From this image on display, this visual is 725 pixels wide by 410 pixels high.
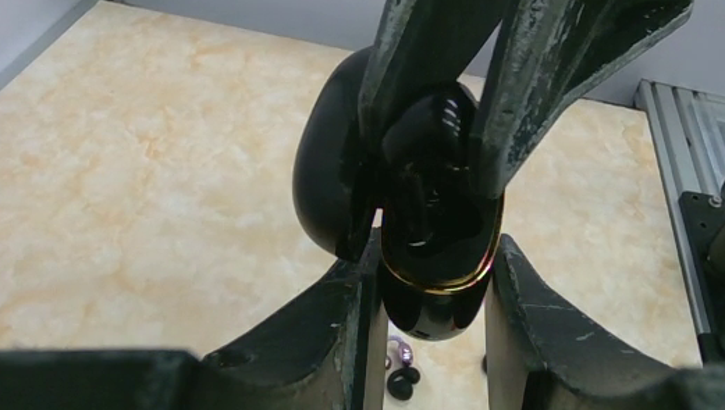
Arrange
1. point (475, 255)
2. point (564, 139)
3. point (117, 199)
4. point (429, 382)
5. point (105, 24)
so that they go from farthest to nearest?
point (105, 24) > point (564, 139) > point (117, 199) > point (429, 382) > point (475, 255)

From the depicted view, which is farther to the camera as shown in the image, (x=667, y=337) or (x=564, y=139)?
(x=564, y=139)

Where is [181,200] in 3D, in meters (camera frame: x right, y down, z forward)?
(-0.162, -0.005, 0.569)

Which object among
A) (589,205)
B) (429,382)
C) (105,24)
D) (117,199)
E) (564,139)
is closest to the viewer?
(429,382)

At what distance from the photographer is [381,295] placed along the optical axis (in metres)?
0.116

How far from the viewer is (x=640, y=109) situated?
74.8 cm

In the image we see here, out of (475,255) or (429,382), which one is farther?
(429,382)

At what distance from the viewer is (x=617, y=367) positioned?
68 mm

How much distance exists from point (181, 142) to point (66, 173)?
4.09 inches

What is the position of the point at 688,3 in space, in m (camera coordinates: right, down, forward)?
(0.072, -0.045, 0.123)

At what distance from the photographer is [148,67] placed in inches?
27.49

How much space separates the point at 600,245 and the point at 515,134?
52.4 cm

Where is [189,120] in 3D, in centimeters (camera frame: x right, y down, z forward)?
(-17.6, -8.9, 64.3)

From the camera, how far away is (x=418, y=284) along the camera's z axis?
4.19 inches

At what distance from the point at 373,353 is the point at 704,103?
797mm

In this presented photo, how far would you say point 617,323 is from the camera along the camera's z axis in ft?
1.673

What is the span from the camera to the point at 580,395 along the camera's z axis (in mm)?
42

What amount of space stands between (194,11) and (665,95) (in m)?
0.648

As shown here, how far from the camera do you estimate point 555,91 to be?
105mm

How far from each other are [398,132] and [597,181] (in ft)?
1.935

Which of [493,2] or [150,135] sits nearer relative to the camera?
[493,2]

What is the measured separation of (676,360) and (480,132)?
491 mm

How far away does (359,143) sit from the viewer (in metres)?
0.106
